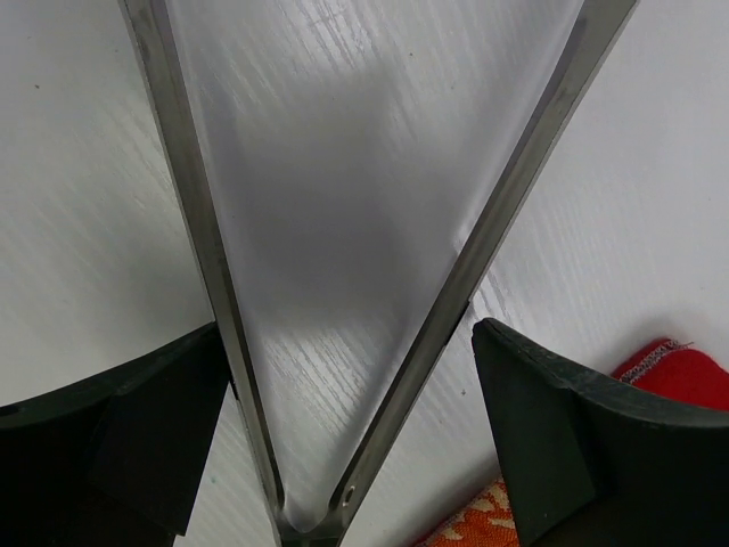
Checking: how far is pixel (489, 291) from my camera right now?
Looks like 151 mm.
Distance from camera to pixel (287, 203): does it exceed 100 mm?
yes
I need to know: is pixel (632, 360) nearer the camera than pixel (204, 325) is?
no
Estimate the distance between the camera and pixel (501, 230).
It's 144 mm away.
What's the distance from my viewpoint to pixel (712, 162)?
Somewhere near 142 mm.
what depth is pixel (129, 153) at
Roughly 127 mm.
How far are pixel (712, 162) and pixel (489, 291) from each other?
I'd say 82 mm.
